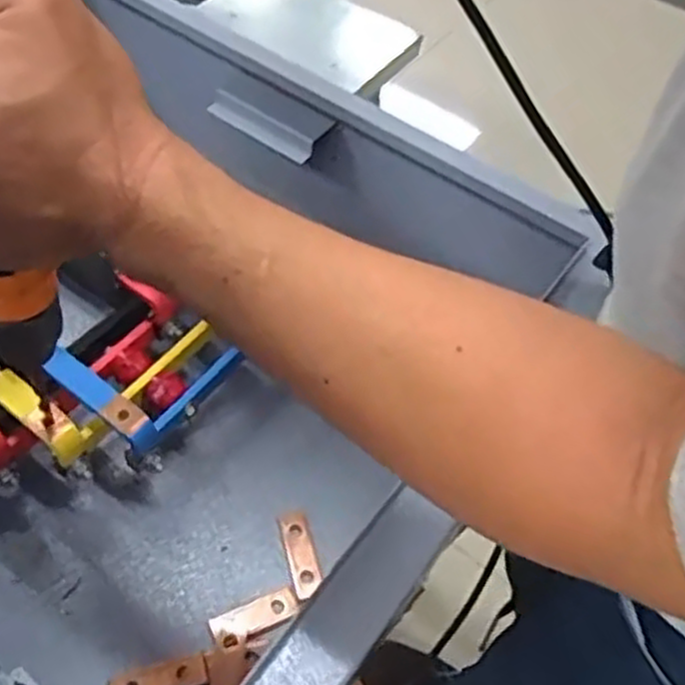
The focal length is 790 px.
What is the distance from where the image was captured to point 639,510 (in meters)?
0.26

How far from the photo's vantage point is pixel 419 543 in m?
0.40

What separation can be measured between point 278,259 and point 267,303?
16mm

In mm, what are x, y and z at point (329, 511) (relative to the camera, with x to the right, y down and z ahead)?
(-11, 119, 562)

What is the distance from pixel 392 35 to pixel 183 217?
4.012 ft

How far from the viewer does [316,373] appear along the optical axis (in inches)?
10.86

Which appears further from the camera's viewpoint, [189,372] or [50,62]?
[189,372]

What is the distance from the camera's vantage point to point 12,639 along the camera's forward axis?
1.581 ft

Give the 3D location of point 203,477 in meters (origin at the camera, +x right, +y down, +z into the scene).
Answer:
(-0.103, 0.098, 0.568)

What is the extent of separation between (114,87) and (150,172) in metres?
0.03

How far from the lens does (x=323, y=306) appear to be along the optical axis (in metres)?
0.27

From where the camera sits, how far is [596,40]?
7.900 feet

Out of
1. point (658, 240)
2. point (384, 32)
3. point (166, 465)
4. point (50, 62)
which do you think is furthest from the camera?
point (384, 32)

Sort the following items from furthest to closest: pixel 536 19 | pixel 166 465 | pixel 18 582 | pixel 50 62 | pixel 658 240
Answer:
pixel 536 19
pixel 166 465
pixel 18 582
pixel 658 240
pixel 50 62

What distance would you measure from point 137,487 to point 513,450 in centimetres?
36.3

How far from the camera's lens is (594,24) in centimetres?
239.3

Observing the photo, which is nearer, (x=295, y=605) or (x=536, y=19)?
(x=295, y=605)

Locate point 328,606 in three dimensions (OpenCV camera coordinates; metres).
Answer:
(-0.008, 0.126, 0.379)

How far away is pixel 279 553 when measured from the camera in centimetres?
54.2

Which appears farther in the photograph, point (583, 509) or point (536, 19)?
point (536, 19)

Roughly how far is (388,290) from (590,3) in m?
2.42

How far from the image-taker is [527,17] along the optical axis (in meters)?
2.40

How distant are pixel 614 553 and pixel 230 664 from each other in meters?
0.31
